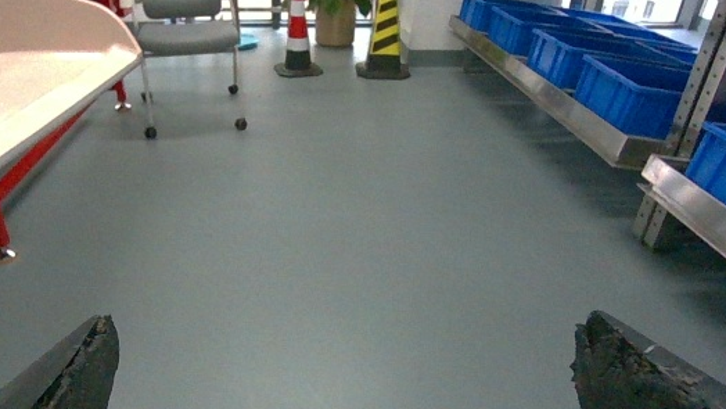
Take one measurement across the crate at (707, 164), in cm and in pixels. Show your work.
Physical span ~ 18.5 cm
Endpoints: (707, 122), (707, 192)
Span in the image = 192 - 122 = 70 px
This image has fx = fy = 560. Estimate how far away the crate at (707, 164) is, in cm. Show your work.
Depth = focal length * physical span / span in the image = 560 * 18.5 / 70 = 148.0 cm
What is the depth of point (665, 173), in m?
1.589
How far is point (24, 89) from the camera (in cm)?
34.8
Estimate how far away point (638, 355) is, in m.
0.085
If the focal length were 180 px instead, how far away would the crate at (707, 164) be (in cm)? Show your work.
Depth = focal length * physical span / span in the image = 180 * 18.5 / 70 = 47.6 cm
